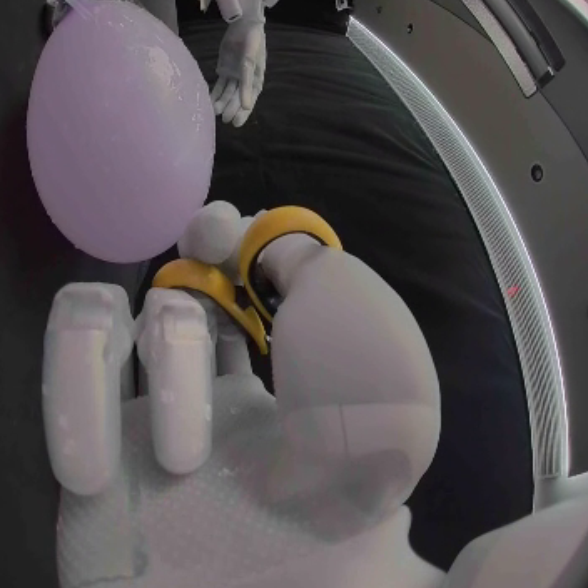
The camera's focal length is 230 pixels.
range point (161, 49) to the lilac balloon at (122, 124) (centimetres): 5
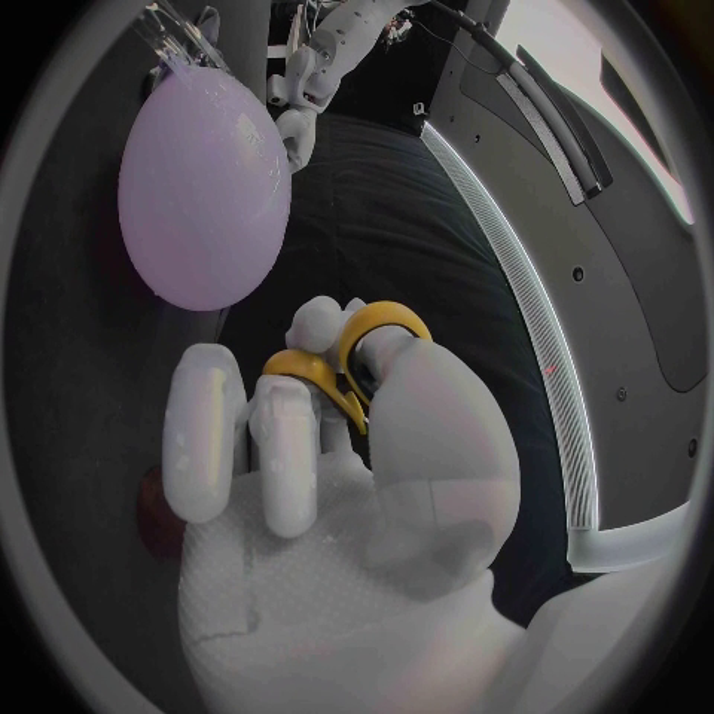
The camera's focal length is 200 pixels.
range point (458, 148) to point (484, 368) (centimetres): 191
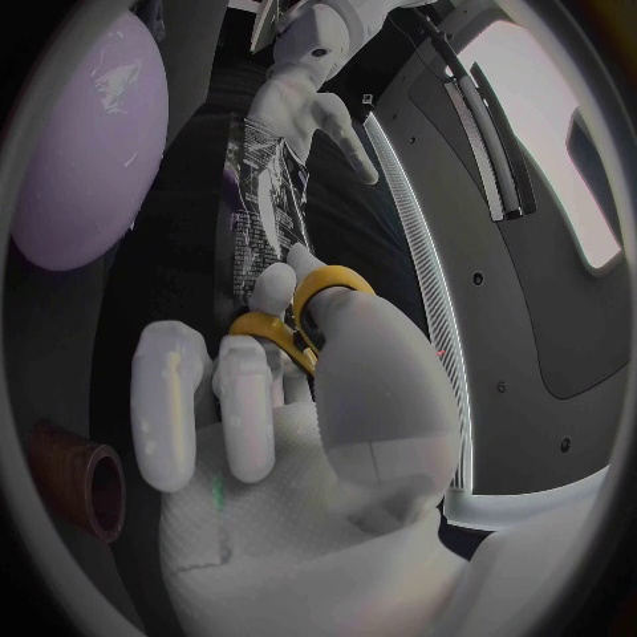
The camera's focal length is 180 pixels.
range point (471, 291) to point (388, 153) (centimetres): 157
